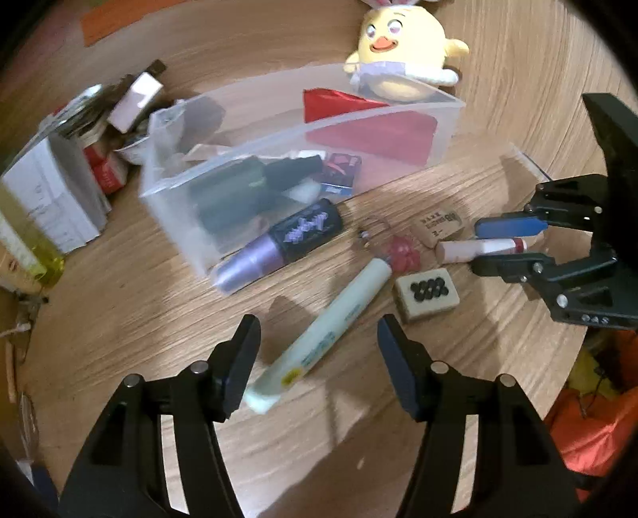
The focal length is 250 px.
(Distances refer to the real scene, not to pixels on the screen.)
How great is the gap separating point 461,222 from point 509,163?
0.616ft

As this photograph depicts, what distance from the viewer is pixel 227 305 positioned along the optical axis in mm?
144

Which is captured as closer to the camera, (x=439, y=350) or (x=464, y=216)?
(x=439, y=350)

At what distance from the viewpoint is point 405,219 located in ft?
0.589

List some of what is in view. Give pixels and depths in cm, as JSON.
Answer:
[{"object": "black cap", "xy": [287, 243], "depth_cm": 14.1}, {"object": "pale green tube", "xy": [319, 335], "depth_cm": 11.7}, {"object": "mahjong tile", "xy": [427, 295], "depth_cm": 12.5}, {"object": "white tube", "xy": [471, 250], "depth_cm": 14.4}, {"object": "wooden table", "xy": [120, 311], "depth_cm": 14.1}]

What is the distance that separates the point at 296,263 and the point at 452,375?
117 mm

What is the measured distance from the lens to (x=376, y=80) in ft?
0.808

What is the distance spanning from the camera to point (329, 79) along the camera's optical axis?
0.798 ft

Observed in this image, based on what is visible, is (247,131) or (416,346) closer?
(416,346)

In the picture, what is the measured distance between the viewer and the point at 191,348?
0.420 feet

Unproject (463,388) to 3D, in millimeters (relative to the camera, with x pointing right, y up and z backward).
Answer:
(46, -42, -60)

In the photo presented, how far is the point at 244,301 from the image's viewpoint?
0.480ft

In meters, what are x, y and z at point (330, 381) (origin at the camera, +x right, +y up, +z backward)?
(0.006, -0.065, -0.117)

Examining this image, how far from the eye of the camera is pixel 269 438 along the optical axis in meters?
0.099

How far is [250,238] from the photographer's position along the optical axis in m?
0.165

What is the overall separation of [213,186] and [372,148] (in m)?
0.109

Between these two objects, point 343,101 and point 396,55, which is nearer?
point 343,101

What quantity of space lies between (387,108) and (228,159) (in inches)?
4.21
